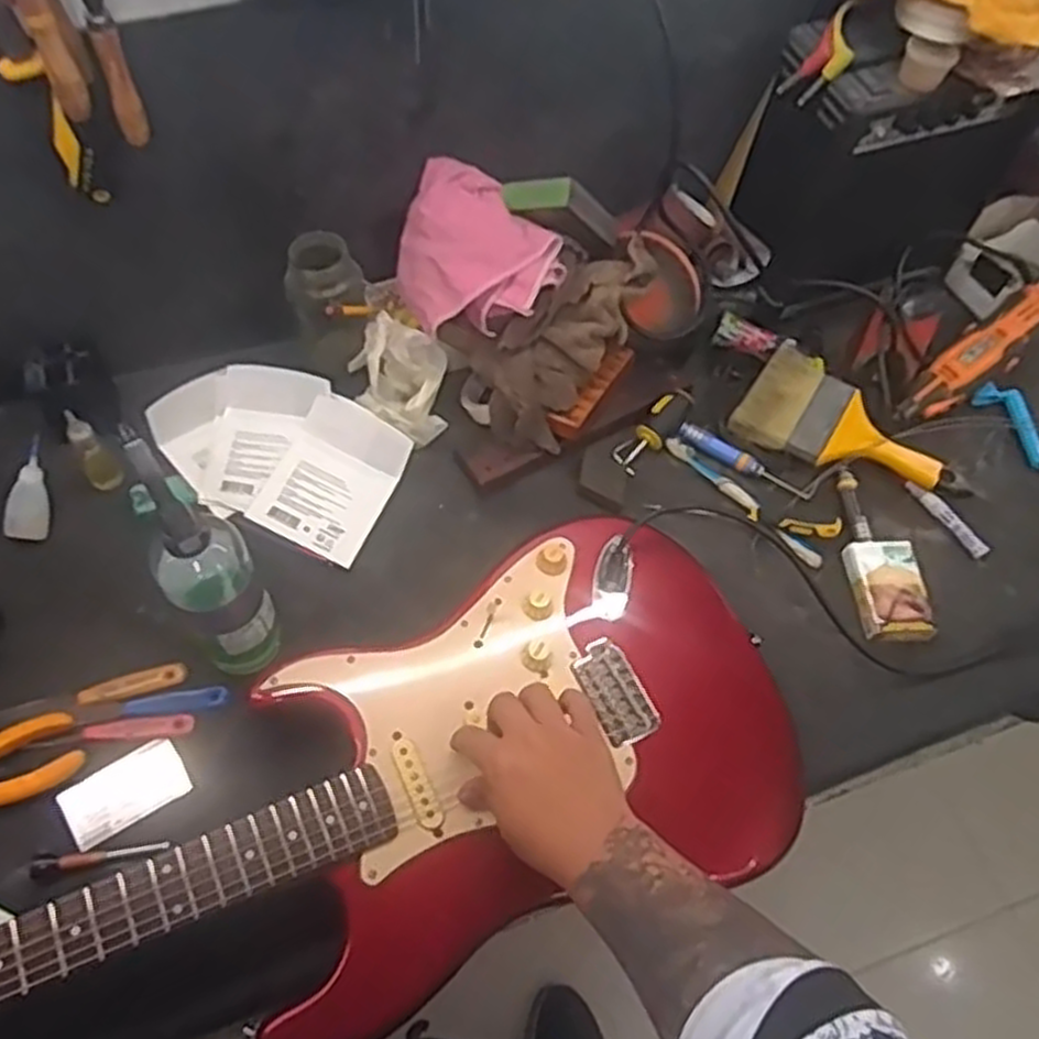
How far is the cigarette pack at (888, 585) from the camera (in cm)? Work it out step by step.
Opposite edges: (875, 540), (904, 641)
Real span ≈ 9.3 cm
Span in the image = sqrt((904 - 875)^2 + (641 - 540)^2) = 105 px
Focal length ≈ 860 px
Depth = focal length * real span / span in the image = 860 * 9.3 / 105 = 76.2 cm
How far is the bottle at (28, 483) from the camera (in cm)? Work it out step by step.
Opposite edges: (35, 434), (34, 542)
Real span ≈ 9.4 cm
Span in the image = sqrt((35 - 34)^2 + (542 - 434)^2) = 108 px
Depth = focal length * real span / span in the image = 860 * 9.4 / 108 = 74.9 cm
